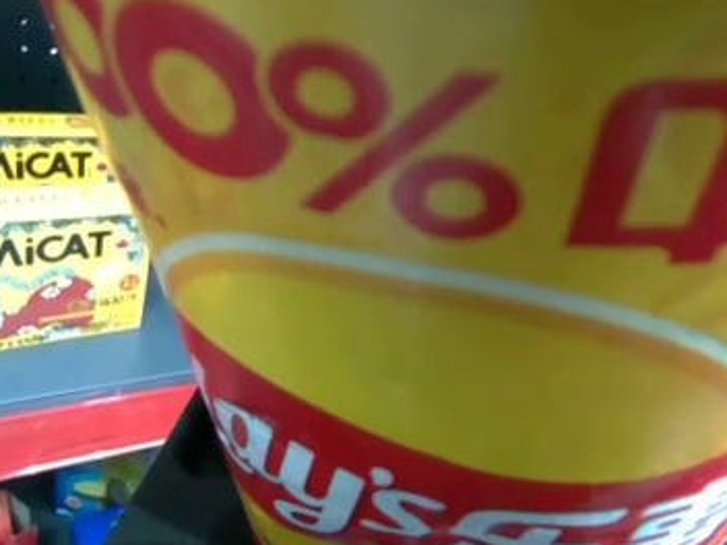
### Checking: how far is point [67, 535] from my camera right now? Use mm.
758

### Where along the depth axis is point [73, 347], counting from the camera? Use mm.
468

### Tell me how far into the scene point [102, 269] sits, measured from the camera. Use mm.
453

